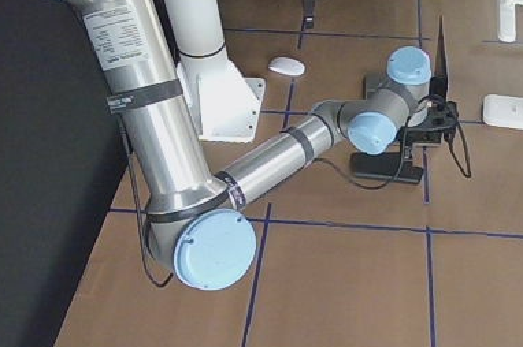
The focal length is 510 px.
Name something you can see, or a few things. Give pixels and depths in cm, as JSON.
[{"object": "white computer mouse", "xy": [284, 64], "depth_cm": 157.8}, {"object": "white desk lamp", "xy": [516, 112], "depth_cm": 145.2}]
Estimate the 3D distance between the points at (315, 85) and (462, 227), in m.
0.660
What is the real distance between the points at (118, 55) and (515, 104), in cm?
118.5
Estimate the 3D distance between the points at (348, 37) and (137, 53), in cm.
123.0
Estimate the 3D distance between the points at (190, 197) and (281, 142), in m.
0.290
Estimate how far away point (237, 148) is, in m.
1.398
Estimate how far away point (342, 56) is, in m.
1.643
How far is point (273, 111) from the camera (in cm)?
149.0
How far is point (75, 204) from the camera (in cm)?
129.0
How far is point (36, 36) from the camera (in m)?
1.044
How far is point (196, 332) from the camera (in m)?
1.084
